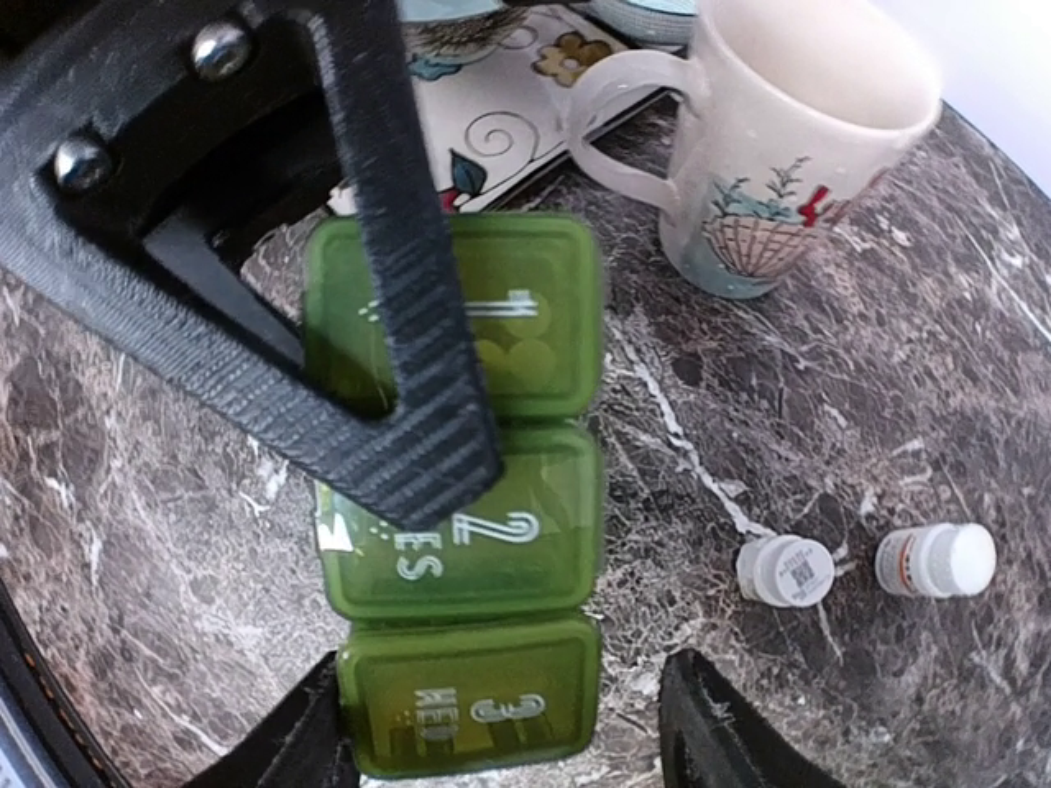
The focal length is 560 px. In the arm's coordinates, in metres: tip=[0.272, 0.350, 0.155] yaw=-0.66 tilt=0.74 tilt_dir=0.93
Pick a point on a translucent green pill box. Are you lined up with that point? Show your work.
Translucent green pill box: pixel (468, 698)
Spot straight below the gripper: (512, 680)
Gap right in the image ≈ -0.006 m
Gap up in the image ≈ 0.001 m
Image right, in the arm's axes = (cos(yaw), sin(yaw)) = (cos(-0.66), sin(-0.66)) = (0.790, -0.613)
Image up, in the arm's axes = (-sin(yaw), cos(yaw)) = (0.613, 0.790)
Move = gap right × image right + gap up × image up = -0.006 × (0.790, -0.613) + 0.001 × (0.613, 0.790) = (-0.004, 0.004) m
Goal = tip + move = (0.272, 0.350) + (-0.004, 0.004) = (0.268, 0.354) m
Distance to move = √((-0.004)² + 0.004²) = 0.006 m
Lined up (within 0.02 m)? 0.006 < 0.02, so yes
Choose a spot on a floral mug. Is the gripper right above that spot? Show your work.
Floral mug: pixel (808, 94)
Spot straight below the gripper: (512, 680)
Gap right in the image ≈ 0.130 m
Gap up in the image ≈ 0.205 m
Image right, in the arm's axes = (cos(yaw), sin(yaw)) = (cos(-0.66), sin(-0.66)) = (0.790, -0.613)
Image up, in the arm's axes = (-sin(yaw), cos(yaw)) = (0.613, 0.790)
Move = gap right × image right + gap up × image up = 0.130 × (0.790, -0.613) + 0.205 × (0.613, 0.790) = (0.228, 0.082) m
Goal = tip + move = (0.272, 0.350) + (0.228, 0.082) = (0.500, 0.432) m
Distance to move = √(0.228² + 0.082²) = 0.242 m
Lined up (within 0.02 m)? 0.242 ≥ 0.02, so no
